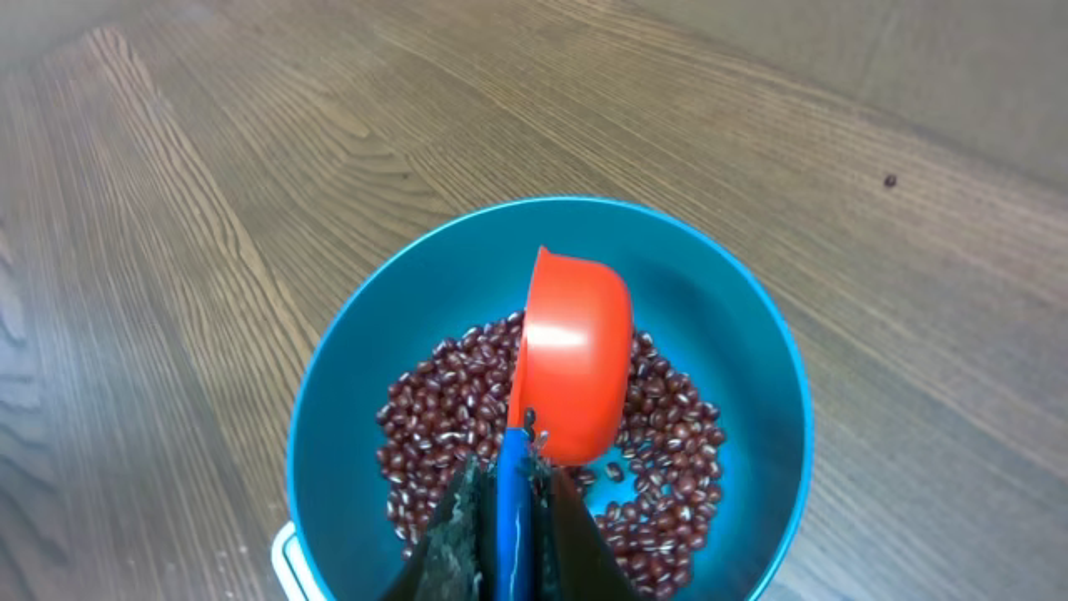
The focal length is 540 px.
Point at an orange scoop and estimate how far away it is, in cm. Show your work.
Pixel: (573, 366)
Edge pixels: (520, 350), (628, 369)
Size in pixels = √((628 − 520)² + (369 − 350)²) = 110 px
Actual size ≈ 3.0 cm
Distance from the camera = focal length × actual size / size in pixels = 540 × 3.0 / 110 = 14.7 cm
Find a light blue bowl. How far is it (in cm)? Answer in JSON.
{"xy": [446, 286], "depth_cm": 23.7}
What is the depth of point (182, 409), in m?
0.321
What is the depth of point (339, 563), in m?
0.166
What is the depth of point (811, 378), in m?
0.266
